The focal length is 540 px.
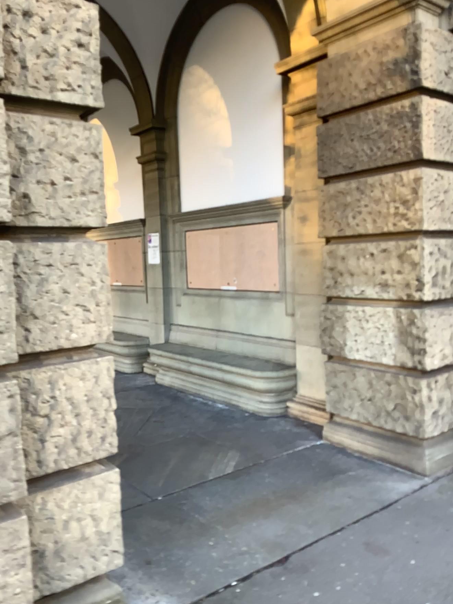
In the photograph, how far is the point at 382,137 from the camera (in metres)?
4.08

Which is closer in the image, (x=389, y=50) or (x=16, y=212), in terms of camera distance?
(x=16, y=212)

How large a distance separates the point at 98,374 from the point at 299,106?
11.0 ft

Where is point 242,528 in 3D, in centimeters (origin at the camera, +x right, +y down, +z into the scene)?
(10, 137, 330)

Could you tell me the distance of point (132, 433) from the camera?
4.84 metres

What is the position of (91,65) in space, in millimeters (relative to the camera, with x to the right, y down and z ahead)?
(-574, -1005, 2253)

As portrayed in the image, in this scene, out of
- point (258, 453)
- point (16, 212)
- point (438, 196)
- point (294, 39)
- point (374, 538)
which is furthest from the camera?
point (294, 39)

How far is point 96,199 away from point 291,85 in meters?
3.14

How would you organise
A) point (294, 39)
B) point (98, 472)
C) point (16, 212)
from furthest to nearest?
point (294, 39)
point (98, 472)
point (16, 212)

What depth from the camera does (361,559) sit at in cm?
296

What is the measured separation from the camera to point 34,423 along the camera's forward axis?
7.22 ft

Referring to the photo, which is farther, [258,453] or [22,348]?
[258,453]

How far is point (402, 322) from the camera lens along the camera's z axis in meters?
4.05

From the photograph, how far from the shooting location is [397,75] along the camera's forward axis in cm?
392

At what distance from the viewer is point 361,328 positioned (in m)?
4.38

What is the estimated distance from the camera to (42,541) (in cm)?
226

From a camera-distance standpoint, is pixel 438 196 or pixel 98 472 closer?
pixel 98 472

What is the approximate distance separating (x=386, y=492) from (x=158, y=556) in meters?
1.66

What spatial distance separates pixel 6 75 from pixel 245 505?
9.43ft

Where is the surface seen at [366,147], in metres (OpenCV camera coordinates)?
(1.10, -1.21, 4.18)

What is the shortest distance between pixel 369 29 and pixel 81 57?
277 cm

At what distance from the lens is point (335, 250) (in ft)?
15.0

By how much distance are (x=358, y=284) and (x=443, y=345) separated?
32.5 inches
